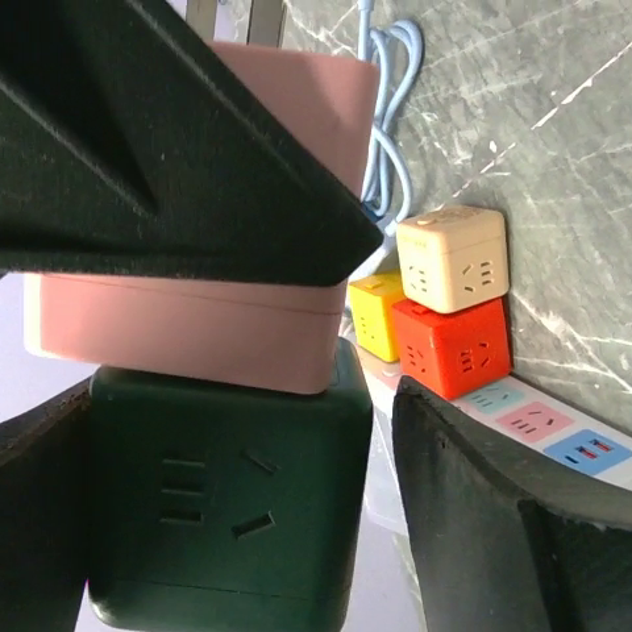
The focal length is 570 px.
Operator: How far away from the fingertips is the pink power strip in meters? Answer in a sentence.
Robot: I estimate 0.049 m.
